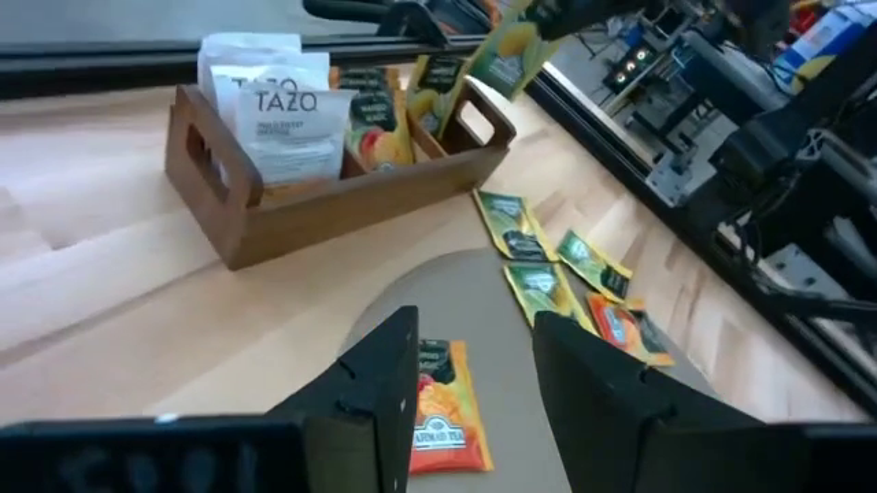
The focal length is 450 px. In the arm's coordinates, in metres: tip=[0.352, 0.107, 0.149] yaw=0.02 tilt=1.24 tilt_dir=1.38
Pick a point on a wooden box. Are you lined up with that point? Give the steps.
Wooden box: pixel (343, 192)
Where the gripper would land if it went straight down: below the image
Error right in the image ≈ -0.027 m
Error up in the image ≈ 0.143 m
Image right, in the arm's axes = (cos(yaw), sin(yaw)) = (cos(0.02), sin(0.02)) = (1.000, 0.020)
Image up, in the arm's axes = (-sin(yaw), cos(yaw)) = (-0.020, 1.000)
Move = error right * image right + error up * image up = -0.027 * (1.000, 0.020) + 0.143 * (-0.020, 1.000) = (-0.030, 0.142) m
Target = tip + move = (0.352, 0.107) + (-0.030, 0.142) = (0.322, 0.249) m
Length of the move = sqrt((-0.030)^2 + 0.142^2) = 0.145 m
Lined up (within 0.02 m)? 0.145 >= 0.02, so no
